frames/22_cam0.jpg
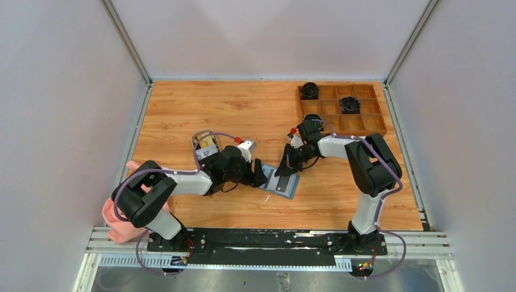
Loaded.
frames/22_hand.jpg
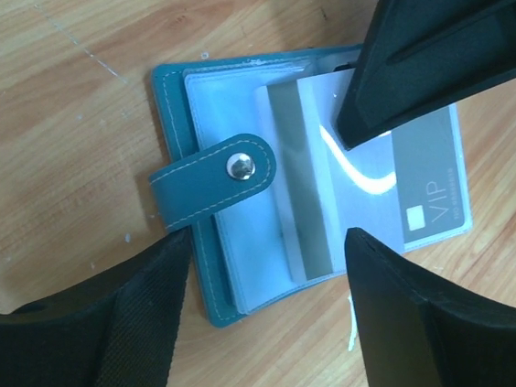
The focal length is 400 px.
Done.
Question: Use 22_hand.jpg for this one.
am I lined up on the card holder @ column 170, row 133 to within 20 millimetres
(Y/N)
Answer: N.

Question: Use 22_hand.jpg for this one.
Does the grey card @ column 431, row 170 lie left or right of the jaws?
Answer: right

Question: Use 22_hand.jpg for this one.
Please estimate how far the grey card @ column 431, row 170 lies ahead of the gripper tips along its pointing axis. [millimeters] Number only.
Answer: 45

